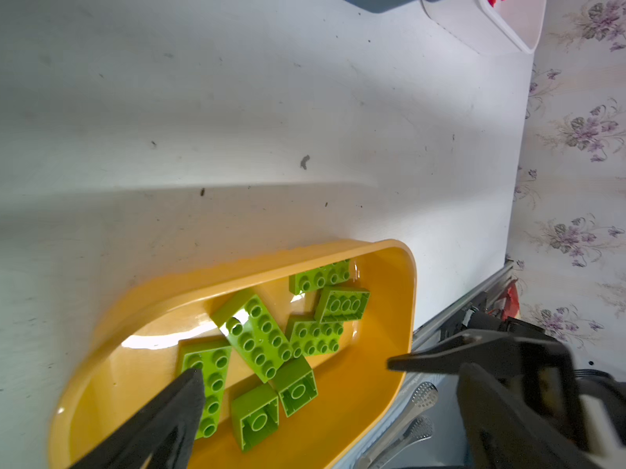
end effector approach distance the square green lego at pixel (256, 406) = 63 millimetres.
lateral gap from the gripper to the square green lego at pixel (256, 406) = Left 61 millimetres.
